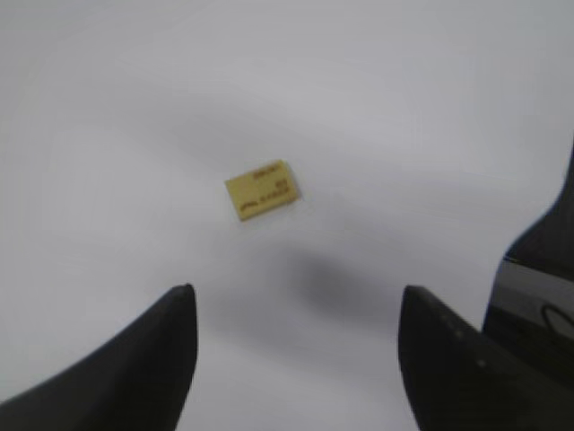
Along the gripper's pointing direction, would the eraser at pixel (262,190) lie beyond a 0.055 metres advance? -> Yep.
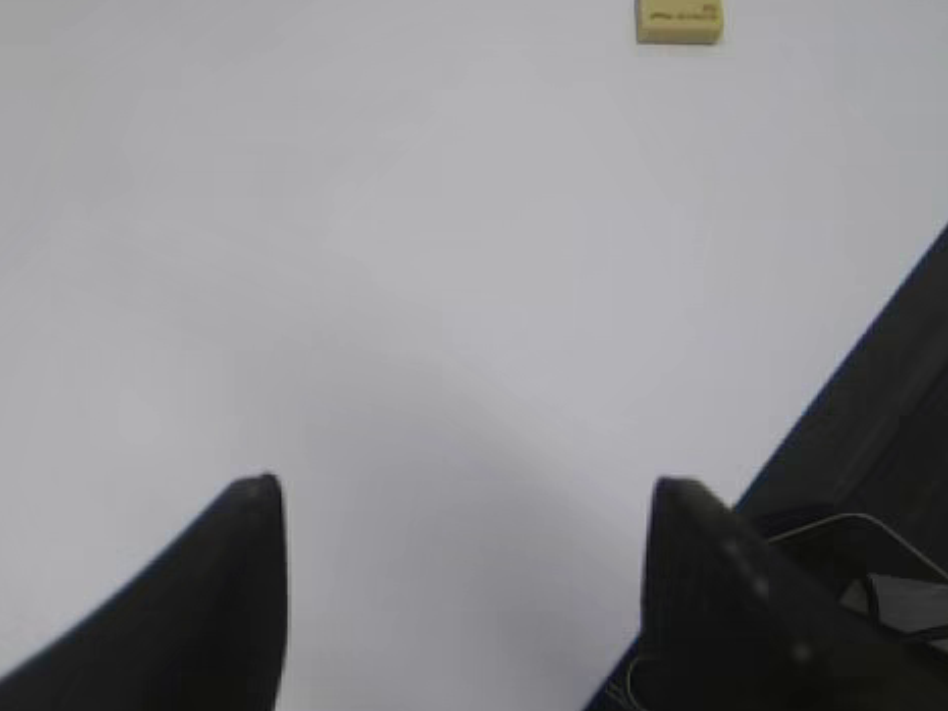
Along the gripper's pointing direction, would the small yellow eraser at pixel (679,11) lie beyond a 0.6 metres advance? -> Nope.
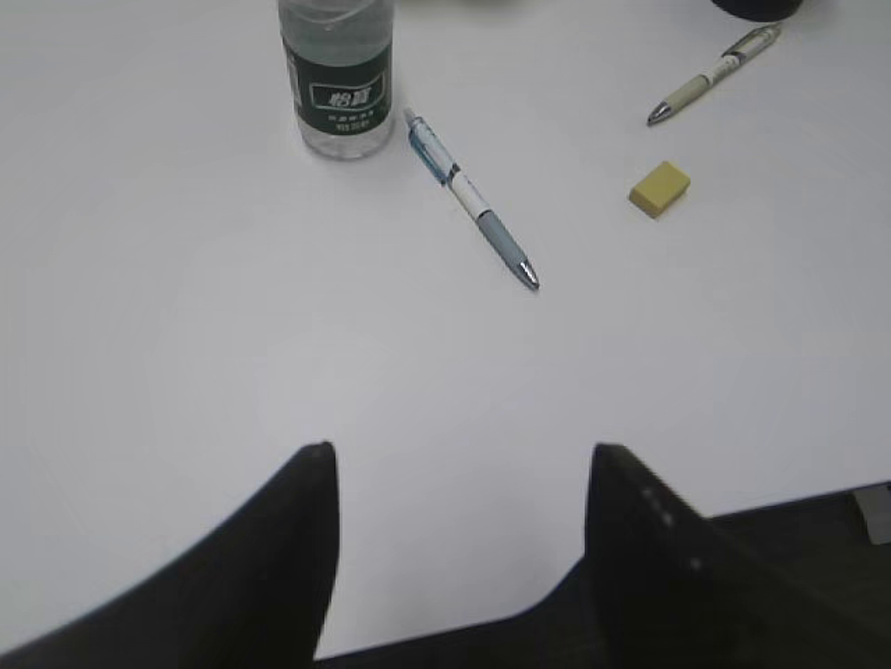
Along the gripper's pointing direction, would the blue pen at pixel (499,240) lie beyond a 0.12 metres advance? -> Yep.
